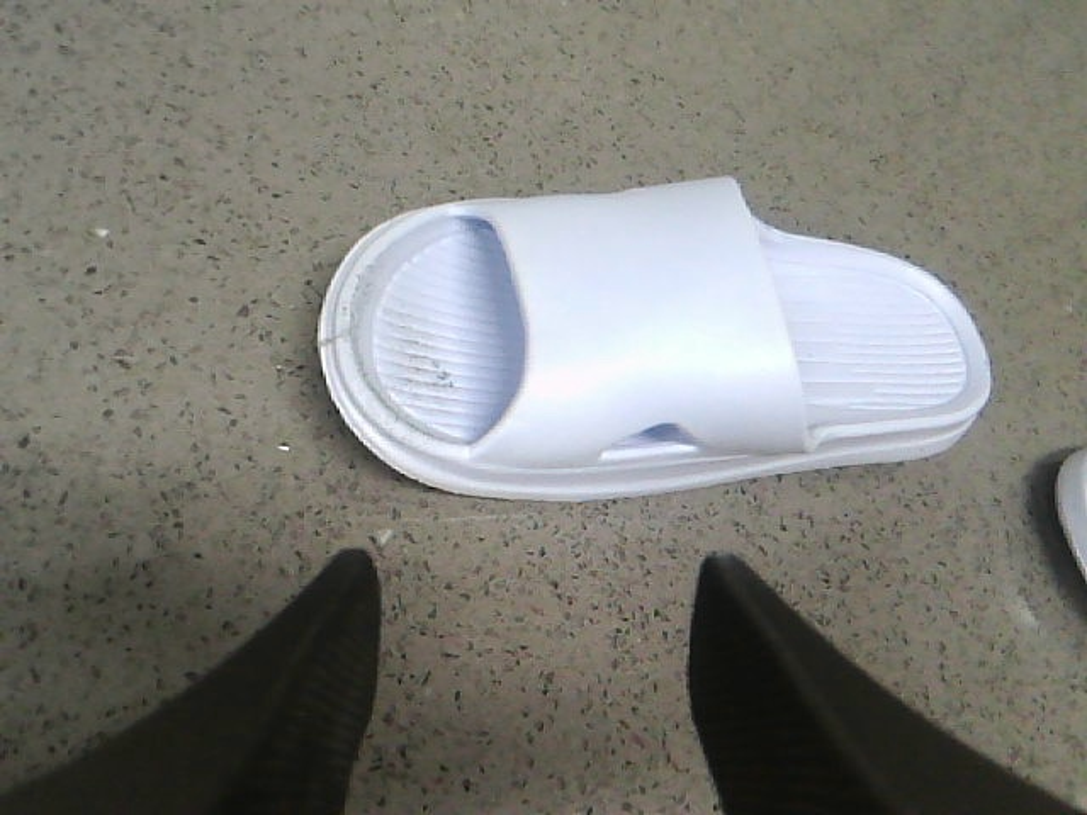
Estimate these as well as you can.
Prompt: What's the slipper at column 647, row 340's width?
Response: About 9.2 centimetres.

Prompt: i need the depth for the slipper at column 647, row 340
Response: About 22.7 centimetres.

